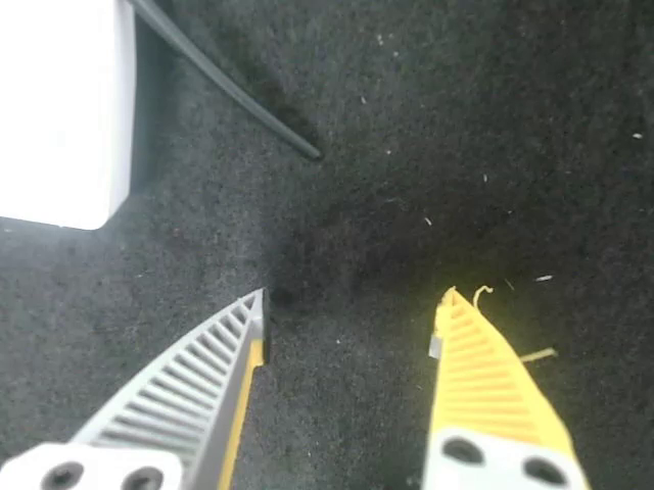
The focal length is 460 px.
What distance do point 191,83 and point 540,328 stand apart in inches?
4.57

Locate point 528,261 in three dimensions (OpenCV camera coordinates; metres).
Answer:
(0.059, 0.006, 0.128)

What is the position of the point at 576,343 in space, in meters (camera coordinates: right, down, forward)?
(0.077, 0.031, 0.137)

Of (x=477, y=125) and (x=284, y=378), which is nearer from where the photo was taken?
(x=477, y=125)

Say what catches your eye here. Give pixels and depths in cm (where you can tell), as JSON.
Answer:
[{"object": "white block", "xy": [61, 102], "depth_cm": 9.4}, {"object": "black cable", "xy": [225, 87]}]

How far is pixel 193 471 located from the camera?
0.217ft

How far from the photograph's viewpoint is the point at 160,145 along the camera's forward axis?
4.49 inches

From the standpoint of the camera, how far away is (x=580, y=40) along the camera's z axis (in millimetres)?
108

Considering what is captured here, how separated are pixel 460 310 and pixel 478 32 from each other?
2.57 inches

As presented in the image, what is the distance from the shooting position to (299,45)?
0.11 m

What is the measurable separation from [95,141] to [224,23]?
3.9 cm

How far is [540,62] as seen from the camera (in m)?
0.11

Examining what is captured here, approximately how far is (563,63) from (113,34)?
10.0cm

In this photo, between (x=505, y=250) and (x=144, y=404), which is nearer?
(x=144, y=404)

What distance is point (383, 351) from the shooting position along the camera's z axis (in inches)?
5.34

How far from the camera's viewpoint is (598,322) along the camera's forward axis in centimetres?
13.5

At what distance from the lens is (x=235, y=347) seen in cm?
9.5

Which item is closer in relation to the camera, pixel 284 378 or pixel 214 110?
pixel 214 110
